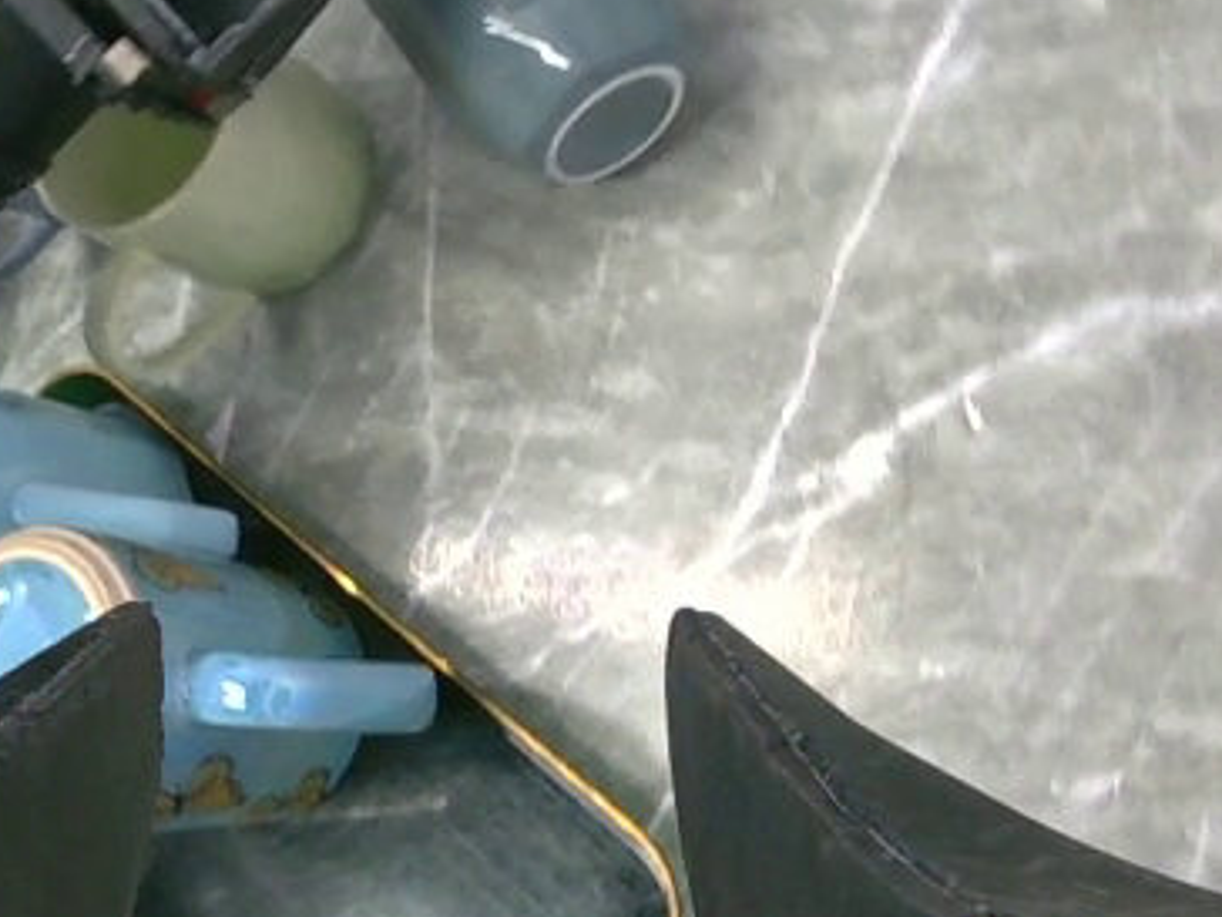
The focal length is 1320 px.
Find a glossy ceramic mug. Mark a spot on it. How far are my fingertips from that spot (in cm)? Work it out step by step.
Where the fingertips would meet: at (411, 640), depth ≈ 14.9 cm
Glossy ceramic mug: at (243, 206), depth ≈ 41.7 cm
Ahead = object depth - fingertip depth = 41.7 - 14.9 = 26.8 cm
Right of the fingertips ≈ -6.3 cm
Down from the fingertips ≈ -10.4 cm
Total distance = √(ahead² + right² + down²) = √(26.8² + (-6.3)² + (-10.4)²) = 29.4 cm
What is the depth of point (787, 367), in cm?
39.2
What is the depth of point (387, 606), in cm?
44.2
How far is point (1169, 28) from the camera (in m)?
0.357
